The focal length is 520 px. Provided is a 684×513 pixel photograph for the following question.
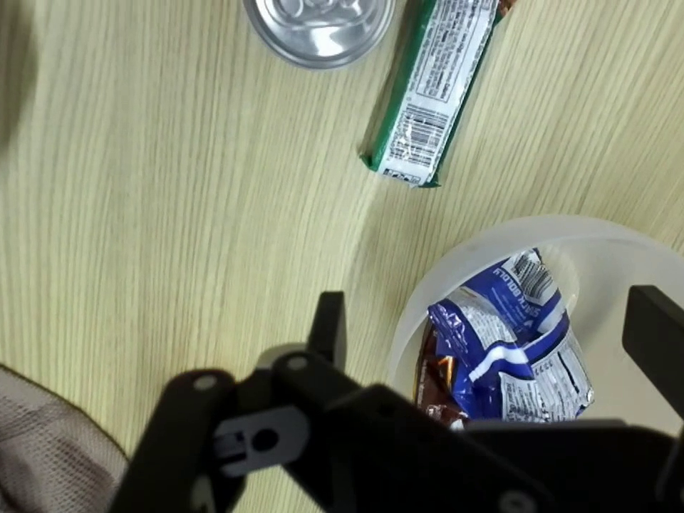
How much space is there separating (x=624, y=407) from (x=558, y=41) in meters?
0.276

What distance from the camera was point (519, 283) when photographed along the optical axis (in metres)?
0.326

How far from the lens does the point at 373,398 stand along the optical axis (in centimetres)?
9.3

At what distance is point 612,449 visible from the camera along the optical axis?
0.275 feet

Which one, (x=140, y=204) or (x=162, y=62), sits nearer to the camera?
(x=162, y=62)

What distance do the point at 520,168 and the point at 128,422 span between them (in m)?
0.346

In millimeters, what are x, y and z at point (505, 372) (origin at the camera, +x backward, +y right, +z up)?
(-279, 90, -64)

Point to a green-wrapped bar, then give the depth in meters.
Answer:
(429,99), 0.277 meters

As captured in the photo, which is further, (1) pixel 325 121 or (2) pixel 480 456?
(1) pixel 325 121

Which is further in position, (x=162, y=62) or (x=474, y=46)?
(x=162, y=62)

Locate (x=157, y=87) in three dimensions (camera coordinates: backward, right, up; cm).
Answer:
(-29.6, -10.1, 9.3)

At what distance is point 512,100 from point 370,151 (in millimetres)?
91

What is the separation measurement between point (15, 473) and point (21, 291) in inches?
6.61

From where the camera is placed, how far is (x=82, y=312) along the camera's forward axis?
1.203 ft

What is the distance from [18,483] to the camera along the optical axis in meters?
0.434

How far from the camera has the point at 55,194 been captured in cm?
32.5

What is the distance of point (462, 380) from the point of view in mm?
295

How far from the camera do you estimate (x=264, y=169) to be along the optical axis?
1.051 feet
